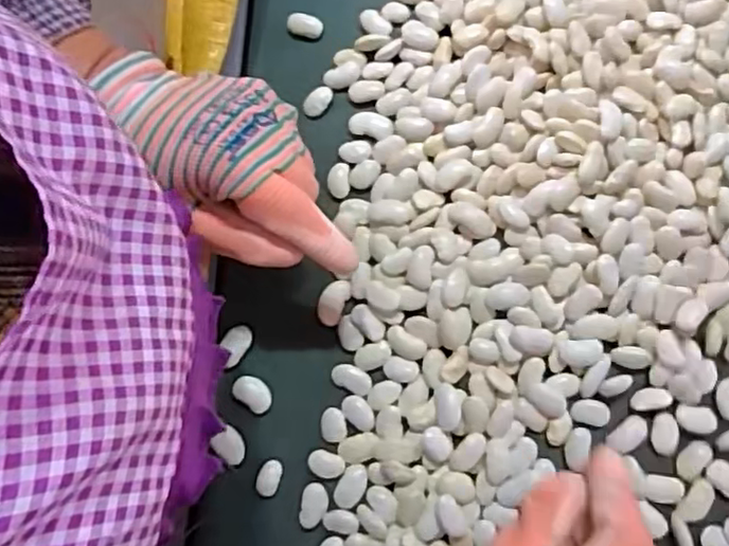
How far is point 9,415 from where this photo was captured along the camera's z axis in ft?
0.618

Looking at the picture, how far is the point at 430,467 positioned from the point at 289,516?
0.080 meters

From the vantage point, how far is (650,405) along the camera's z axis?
14.17 inches

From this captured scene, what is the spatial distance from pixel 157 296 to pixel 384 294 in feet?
0.535

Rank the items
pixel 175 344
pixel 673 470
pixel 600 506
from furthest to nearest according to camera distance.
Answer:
pixel 673 470 > pixel 600 506 > pixel 175 344

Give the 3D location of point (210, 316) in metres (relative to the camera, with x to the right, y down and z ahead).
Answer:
(-0.064, 0.017, 0.298)

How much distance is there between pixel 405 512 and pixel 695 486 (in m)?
0.157

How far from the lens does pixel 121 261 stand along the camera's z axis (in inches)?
9.13

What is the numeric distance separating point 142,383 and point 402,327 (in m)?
0.184

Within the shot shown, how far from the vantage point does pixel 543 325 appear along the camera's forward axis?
1.200ft

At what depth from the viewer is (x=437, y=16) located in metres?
0.399

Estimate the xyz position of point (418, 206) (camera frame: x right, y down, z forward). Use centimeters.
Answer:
(3.2, -3.9, 38.6)

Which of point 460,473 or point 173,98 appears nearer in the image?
point 173,98

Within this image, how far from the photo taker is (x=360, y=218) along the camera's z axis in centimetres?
39.3

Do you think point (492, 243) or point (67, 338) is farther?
point (492, 243)

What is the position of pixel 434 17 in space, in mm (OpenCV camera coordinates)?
(44, -158, 399)

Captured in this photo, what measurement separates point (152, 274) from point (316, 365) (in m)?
0.166

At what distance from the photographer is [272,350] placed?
15.49 inches

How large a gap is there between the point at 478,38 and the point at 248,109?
0.514 feet

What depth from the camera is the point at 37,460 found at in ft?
0.616

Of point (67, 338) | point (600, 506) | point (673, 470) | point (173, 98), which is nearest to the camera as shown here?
point (67, 338)

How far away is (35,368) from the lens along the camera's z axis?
0.647 ft
